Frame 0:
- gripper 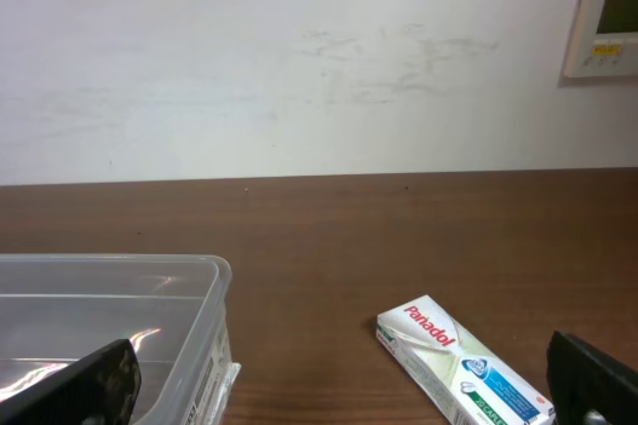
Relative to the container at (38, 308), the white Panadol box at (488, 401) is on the right in the image.
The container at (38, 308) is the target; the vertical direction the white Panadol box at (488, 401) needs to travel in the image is up.
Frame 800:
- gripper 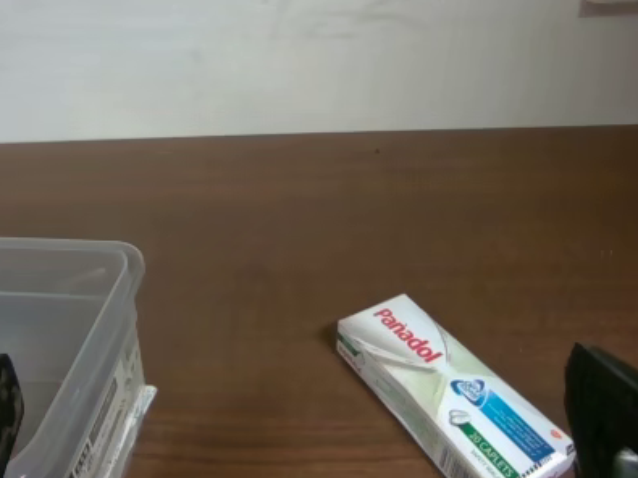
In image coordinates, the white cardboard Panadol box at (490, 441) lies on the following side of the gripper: right.
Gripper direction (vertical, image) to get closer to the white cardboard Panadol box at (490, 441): down.
